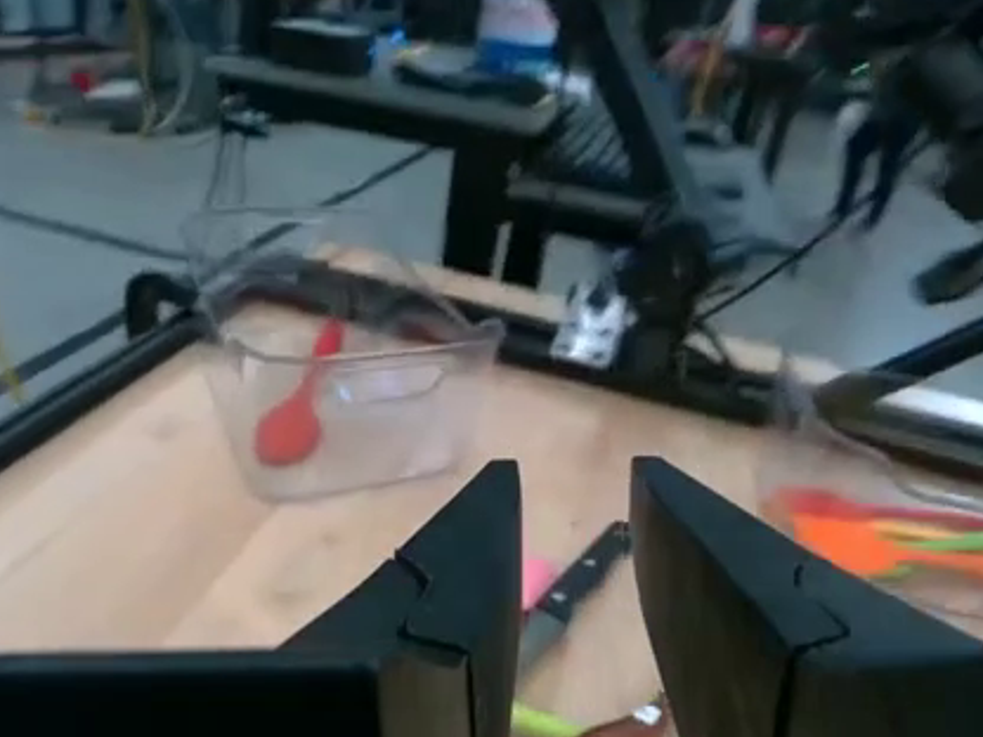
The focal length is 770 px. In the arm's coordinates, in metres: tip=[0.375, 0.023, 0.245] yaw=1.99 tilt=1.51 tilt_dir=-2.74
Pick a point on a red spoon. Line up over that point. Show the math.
Red spoon: pixel (289, 433)
Where the gripper would land: below the image
Error right in the image ≈ -0.104 m
Error up in the image ≈ 0.297 m
Image right, in the arm's axes = (cos(yaw), sin(yaw)) = (cos(1.99), sin(1.99)) = (-0.407, 0.913)
Image up, in the arm's axes = (-sin(yaw), cos(yaw)) = (-0.913, -0.407)
Move = error right × image right + error up × image up = -0.104 × (-0.407, 0.913) + 0.297 × (-0.913, -0.407) = (-0.229, -0.216) m
Goal = tip + move = (0.375, 0.023) + (-0.229, -0.216) = (0.146, -0.193) m
Distance to move = √((-0.229)² + (-0.216)²) = 0.315 m
Already lined up (within 0.02 m)? 0.315 ≥ 0.02, so no
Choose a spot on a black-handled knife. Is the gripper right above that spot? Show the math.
Black-handled knife: pixel (582, 577)
Where the gripper would land: below the image
Error right in the image ≈ 0.075 m
Error up in the image ≈ 0.251 m
Image right, in the arm's axes = (cos(yaw), sin(yaw)) = (cos(1.99), sin(1.99)) = (-0.407, 0.913)
Image up, in the arm's axes = (-sin(yaw), cos(yaw)) = (-0.913, -0.407)
Move = error right × image right + error up × image up = 0.075 × (-0.407, 0.913) + 0.251 × (-0.913, -0.407) = (-0.260, -0.034) m
Goal = tip + move = (0.375, 0.023) + (-0.260, -0.034) = (0.115, -0.011) m
Distance to move = √((-0.260)² + (-0.034)²) = 0.262 m
Lined up (within 0.02 m)? 0.262 ≥ 0.02, so no
